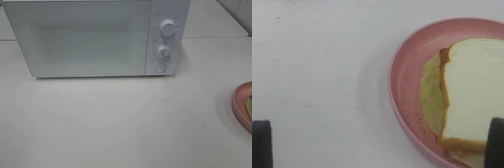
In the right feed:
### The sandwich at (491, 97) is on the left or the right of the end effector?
right

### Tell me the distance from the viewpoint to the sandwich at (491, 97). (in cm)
36.9cm

